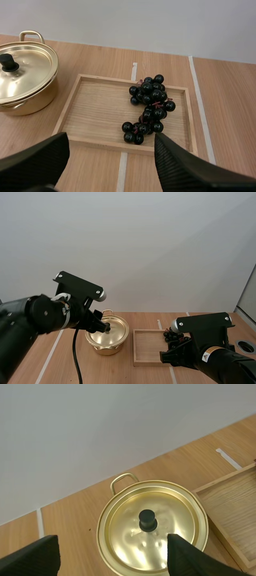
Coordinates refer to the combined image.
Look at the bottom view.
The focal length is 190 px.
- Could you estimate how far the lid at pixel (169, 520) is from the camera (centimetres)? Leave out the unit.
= 29
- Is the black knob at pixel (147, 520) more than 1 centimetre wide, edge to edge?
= yes
